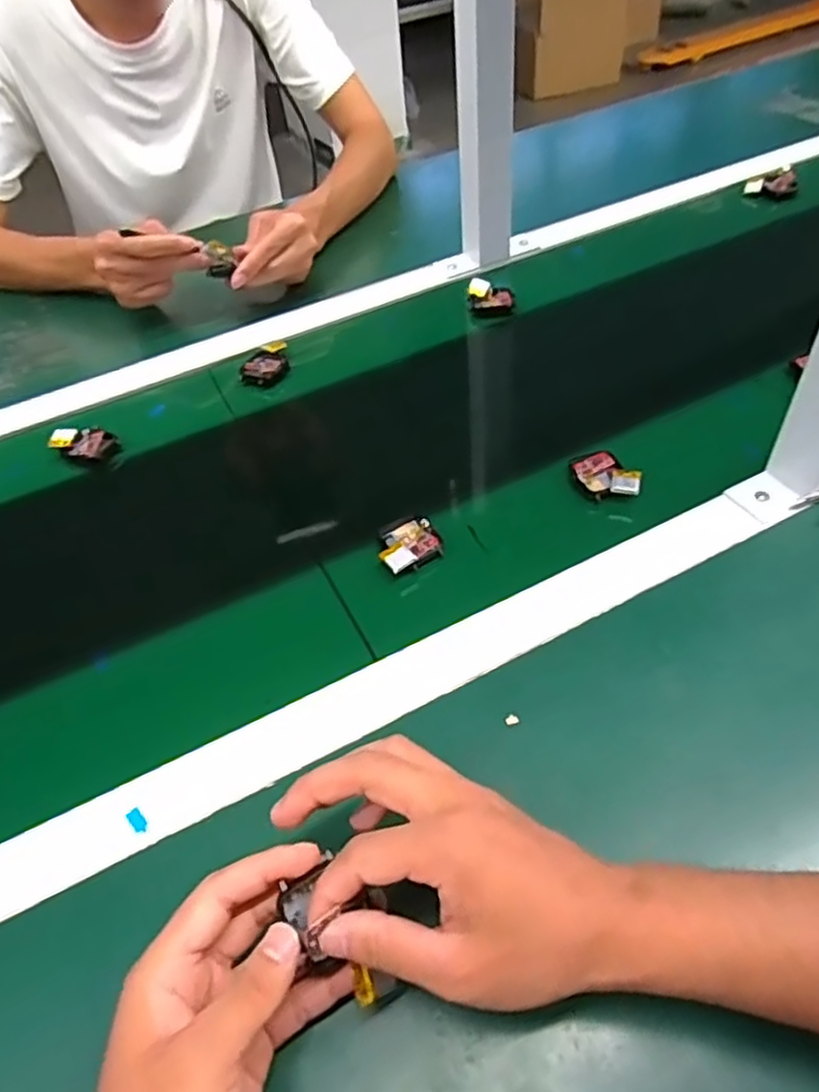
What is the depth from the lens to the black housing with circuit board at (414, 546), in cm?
50.7
